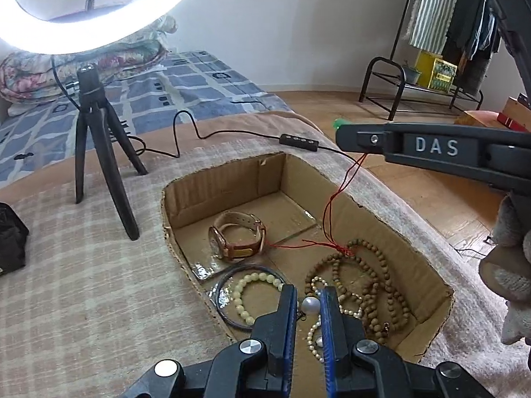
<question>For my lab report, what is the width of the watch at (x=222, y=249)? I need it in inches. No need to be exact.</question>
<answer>2</answer>
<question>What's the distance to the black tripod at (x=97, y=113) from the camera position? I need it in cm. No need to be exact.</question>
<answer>21</answer>
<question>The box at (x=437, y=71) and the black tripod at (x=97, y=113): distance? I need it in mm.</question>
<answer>2165</answer>
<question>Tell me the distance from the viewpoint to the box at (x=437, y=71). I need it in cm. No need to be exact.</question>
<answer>167</answer>
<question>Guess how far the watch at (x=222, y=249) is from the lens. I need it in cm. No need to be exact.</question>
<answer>25</answer>
